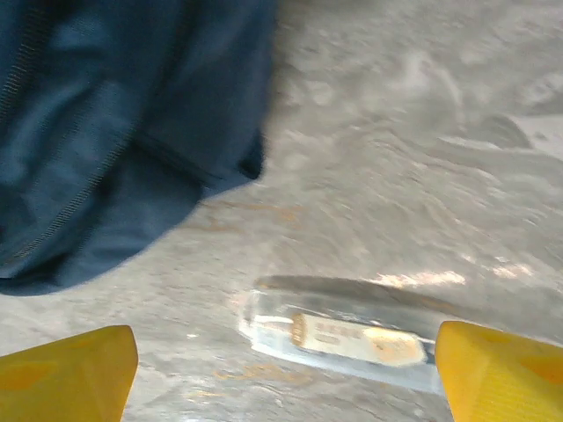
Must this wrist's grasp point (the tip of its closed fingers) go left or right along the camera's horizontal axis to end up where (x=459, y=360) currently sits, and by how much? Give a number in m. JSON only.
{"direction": "right", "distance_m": 0.042}

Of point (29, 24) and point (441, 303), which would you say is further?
point (441, 303)

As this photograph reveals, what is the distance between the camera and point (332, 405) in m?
0.23

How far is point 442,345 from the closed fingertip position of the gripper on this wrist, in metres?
0.04

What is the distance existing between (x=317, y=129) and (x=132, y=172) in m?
0.10

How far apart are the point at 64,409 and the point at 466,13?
0.640 ft

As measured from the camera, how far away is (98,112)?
0.12 m

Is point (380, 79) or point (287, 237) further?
point (287, 237)

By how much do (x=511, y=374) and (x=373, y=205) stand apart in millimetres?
124

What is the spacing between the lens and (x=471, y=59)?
0.15 metres

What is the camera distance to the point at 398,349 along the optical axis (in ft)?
0.59

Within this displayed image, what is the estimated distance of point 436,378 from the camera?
191 millimetres

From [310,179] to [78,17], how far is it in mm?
124

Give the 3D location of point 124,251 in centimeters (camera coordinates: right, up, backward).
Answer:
(-8.3, -2.1, -17.9)

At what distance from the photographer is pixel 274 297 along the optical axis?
0.21m

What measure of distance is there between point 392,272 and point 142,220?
0.13 metres

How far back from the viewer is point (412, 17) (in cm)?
15.7

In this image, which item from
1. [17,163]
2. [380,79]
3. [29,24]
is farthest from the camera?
[380,79]

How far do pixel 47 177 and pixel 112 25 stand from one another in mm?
62

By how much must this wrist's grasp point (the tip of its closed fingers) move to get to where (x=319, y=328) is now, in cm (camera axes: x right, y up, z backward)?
(2.0, -3.0, -9.8)

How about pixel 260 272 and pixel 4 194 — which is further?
pixel 260 272

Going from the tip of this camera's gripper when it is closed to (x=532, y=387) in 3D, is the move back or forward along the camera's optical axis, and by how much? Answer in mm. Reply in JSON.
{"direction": "back", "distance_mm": 33}

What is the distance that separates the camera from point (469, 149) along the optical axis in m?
0.16

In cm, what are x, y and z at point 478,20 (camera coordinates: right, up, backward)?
(8.6, 8.4, -14.9)

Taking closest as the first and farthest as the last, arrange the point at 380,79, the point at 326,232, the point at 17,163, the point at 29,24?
the point at 29,24, the point at 17,163, the point at 380,79, the point at 326,232

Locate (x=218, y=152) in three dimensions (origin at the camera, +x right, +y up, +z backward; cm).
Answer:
(-3.1, 2.8, -16.5)

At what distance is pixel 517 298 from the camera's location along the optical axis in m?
0.17
